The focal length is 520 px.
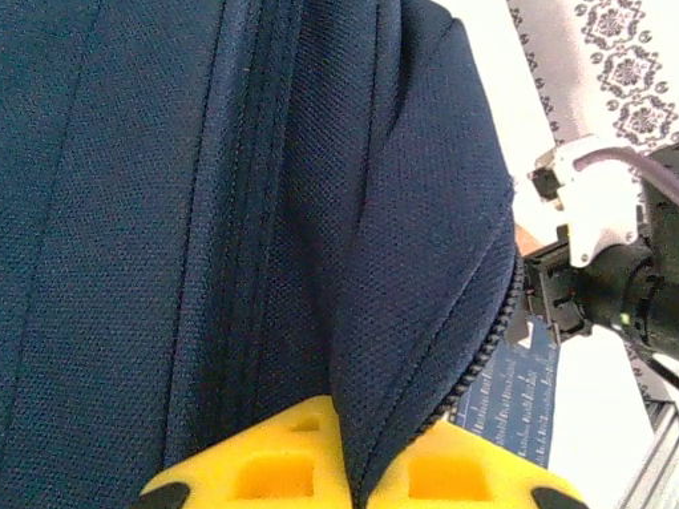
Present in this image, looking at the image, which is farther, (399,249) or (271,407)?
(271,407)

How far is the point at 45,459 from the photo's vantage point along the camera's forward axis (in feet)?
0.291

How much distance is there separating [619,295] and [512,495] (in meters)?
0.286

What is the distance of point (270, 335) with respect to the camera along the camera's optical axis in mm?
98

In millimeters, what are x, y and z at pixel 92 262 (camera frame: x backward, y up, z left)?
(-94, -1, 44)

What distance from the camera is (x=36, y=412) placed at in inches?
3.58

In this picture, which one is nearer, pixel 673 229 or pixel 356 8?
pixel 356 8

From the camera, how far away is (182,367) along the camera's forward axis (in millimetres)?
86

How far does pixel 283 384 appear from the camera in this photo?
97 millimetres

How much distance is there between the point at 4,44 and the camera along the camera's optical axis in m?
0.112

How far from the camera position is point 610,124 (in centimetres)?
61.9

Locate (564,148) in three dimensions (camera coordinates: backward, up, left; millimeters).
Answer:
(-337, 70, -148)

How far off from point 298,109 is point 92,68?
43 mm

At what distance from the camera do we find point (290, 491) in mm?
73

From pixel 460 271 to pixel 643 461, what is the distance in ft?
2.282

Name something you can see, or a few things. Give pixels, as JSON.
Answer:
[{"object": "zipper", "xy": [479, 367]}]

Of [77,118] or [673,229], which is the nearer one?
[77,118]

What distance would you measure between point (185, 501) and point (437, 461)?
0.108ft
